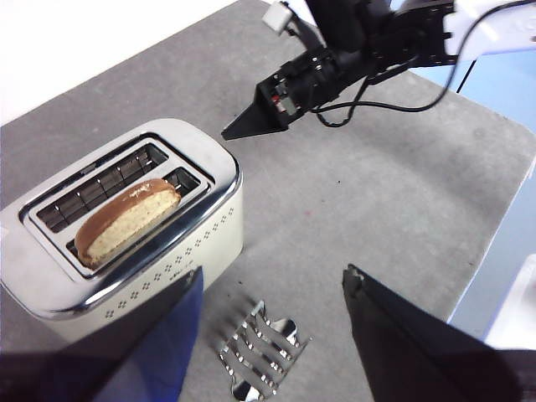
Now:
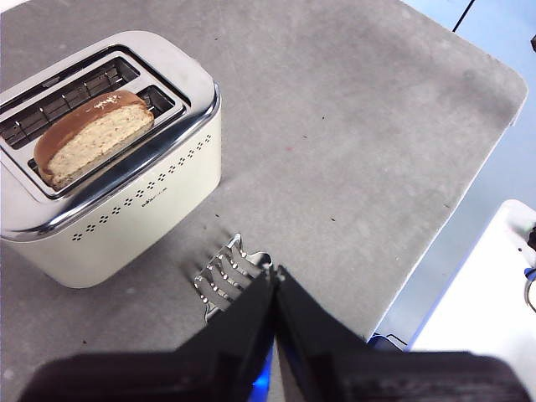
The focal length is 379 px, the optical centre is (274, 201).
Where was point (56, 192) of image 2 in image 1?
[92, 272]
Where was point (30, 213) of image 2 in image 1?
[67, 294]
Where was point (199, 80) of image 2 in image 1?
[222, 160]
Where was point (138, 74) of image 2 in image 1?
[167, 157]
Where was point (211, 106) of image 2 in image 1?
[234, 182]
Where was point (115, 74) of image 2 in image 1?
[146, 157]
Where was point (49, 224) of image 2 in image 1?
[85, 303]
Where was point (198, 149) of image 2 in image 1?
[222, 222]
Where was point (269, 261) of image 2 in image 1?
[293, 328]
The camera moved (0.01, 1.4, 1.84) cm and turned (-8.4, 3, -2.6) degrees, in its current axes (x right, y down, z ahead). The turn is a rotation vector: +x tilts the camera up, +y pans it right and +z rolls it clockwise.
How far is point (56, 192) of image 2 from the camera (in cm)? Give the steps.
In image 1: (92, 272)
Lens distortion: small
With the camera's turn undone = (92, 272) rotated by (8.4, -3, 2.6) degrees = (68, 208)
Shift in y = 208 - 192 = 16 px
Pixels from centre = 208 - 201 = 7 px
Depth = (focal length * move down - pixels from centre * move ahead) / shift = (379 * 1.4 - 7 * 1.84) / 16 = (530.6 - 12.88) / 16 = 517.72 / 16 = 32.4 cm
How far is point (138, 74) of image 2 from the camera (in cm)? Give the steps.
In image 1: (167, 157)
Lens distortion: small
With the camera's turn undone = (167, 157) rotated by (8.4, -3, 2.6) degrees = (145, 92)
Shift in y = 92 - 74 = 18 px
Pixels from centre = 92 - 201 = -109 px
Depth = (focal length * move down - pixels from centre * move ahead) / shift = (379 * 1.4 - (-109) * 1.84) / 18 = (530.6 - (-200.56)) / 18 = 731.16 / 18 = 40.6 cm
